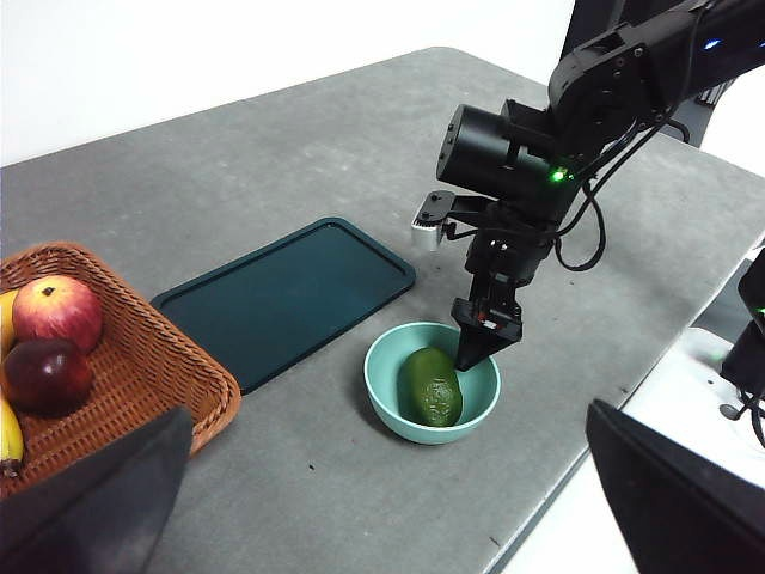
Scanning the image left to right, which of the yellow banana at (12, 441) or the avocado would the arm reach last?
the avocado

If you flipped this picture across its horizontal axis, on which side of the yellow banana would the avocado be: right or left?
right

